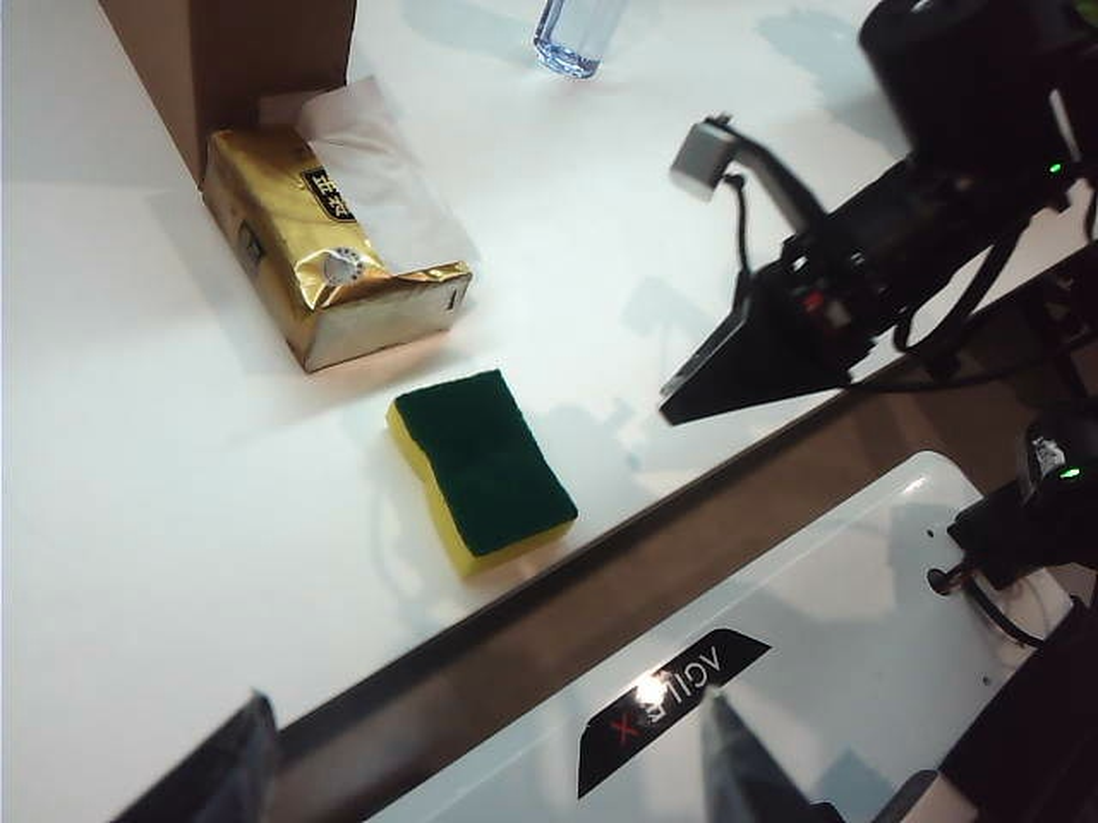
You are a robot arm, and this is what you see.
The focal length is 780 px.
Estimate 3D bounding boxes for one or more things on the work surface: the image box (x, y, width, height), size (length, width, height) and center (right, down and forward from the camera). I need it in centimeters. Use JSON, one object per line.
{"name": "gold tissue pack", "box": [202, 129, 270, 243], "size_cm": [13.5, 10.3, 6.5], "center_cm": [-12.8, -10.1, 46.6]}

